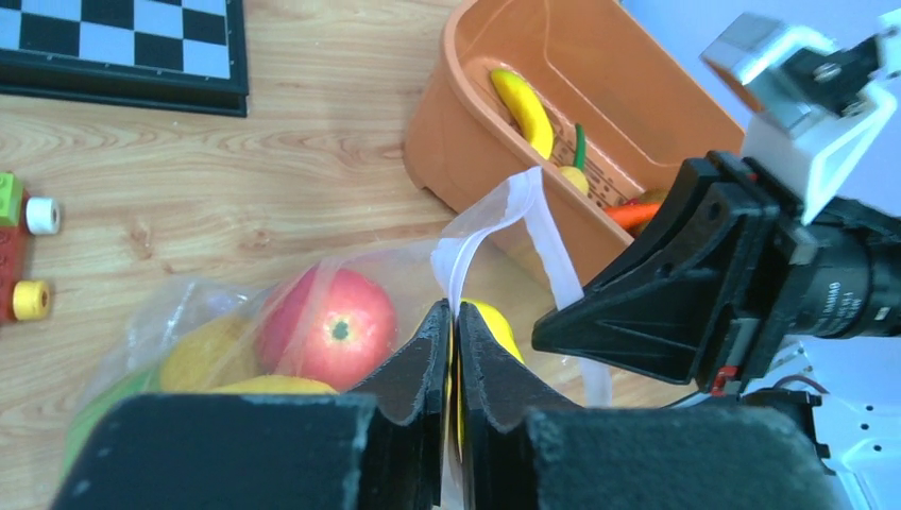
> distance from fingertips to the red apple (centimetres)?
~10.5 cm.
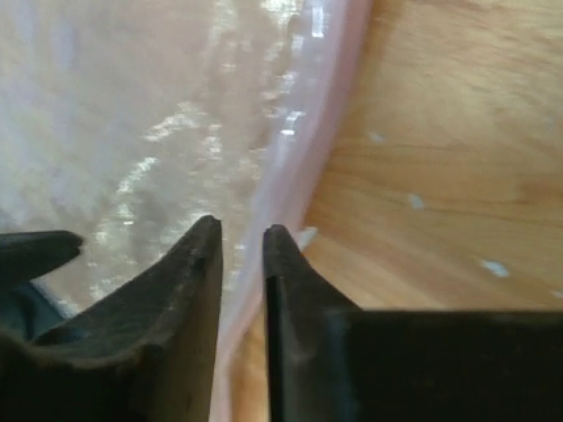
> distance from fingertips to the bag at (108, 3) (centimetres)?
~13.5 cm.
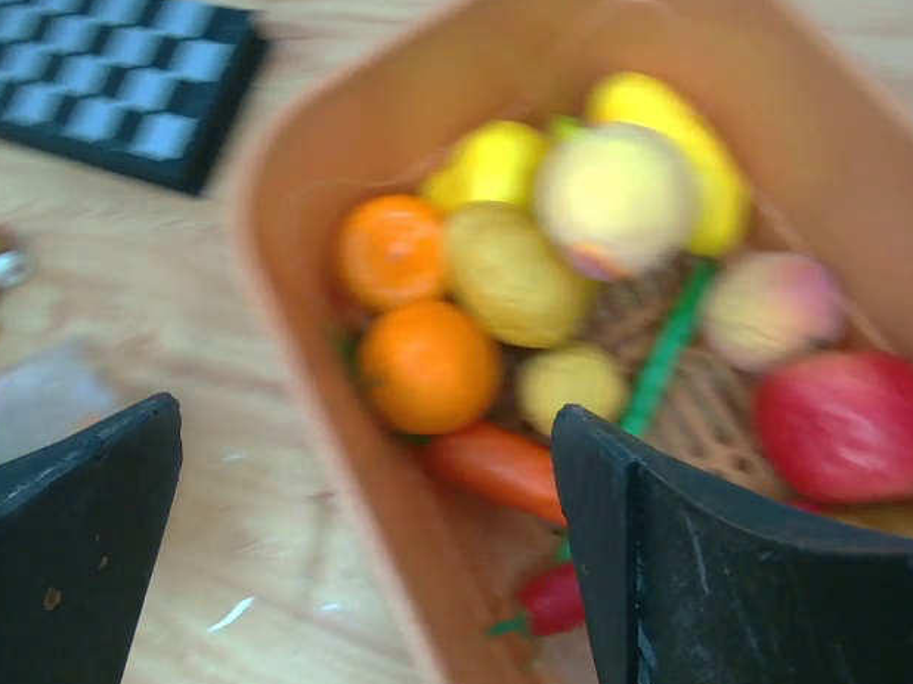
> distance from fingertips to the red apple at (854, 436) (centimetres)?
~25.7 cm.
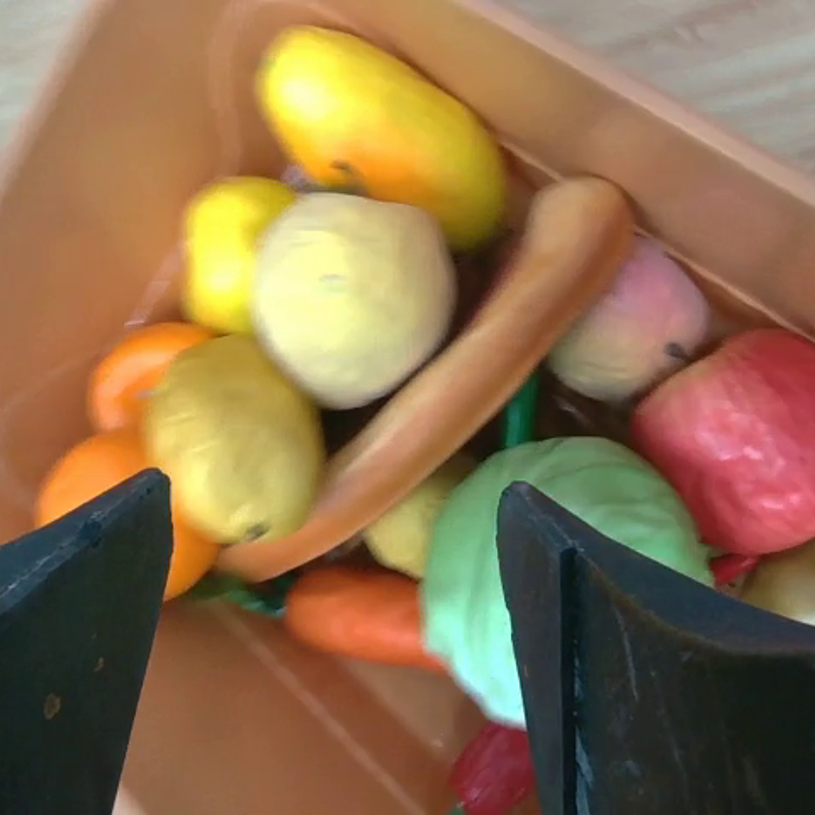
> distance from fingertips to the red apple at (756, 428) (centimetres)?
~15.6 cm.
